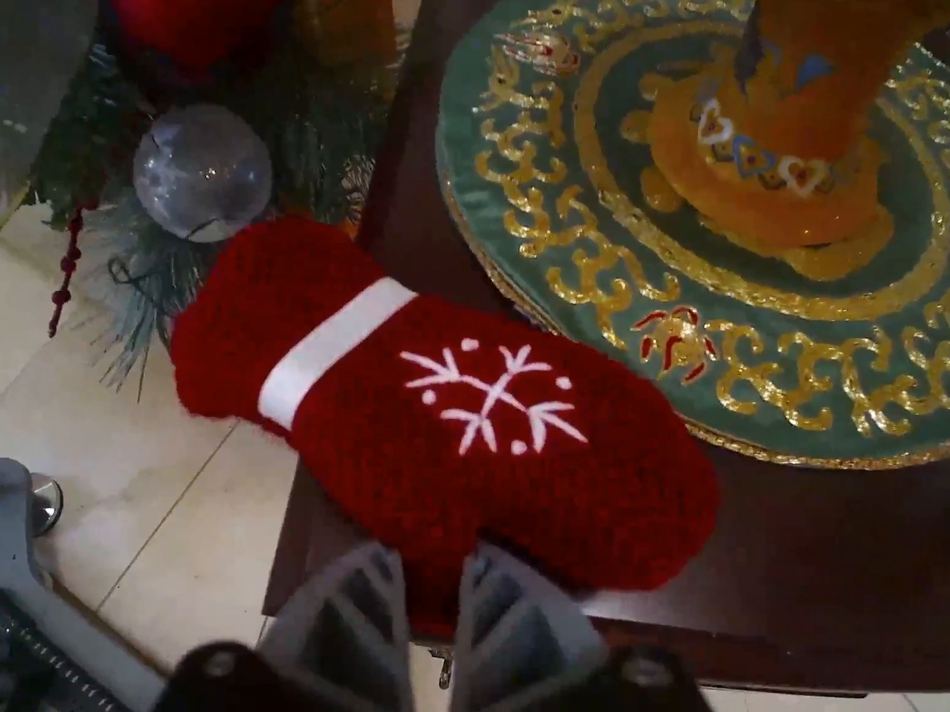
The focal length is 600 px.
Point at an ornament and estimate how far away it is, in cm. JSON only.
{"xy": [204, 171], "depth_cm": 31.8}
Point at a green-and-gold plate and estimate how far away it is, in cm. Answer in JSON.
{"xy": [799, 357], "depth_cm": 17.6}
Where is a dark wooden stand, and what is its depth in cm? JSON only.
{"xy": [930, 577], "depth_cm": 15.0}
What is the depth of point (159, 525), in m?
0.857
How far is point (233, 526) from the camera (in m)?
0.852
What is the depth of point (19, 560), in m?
0.746
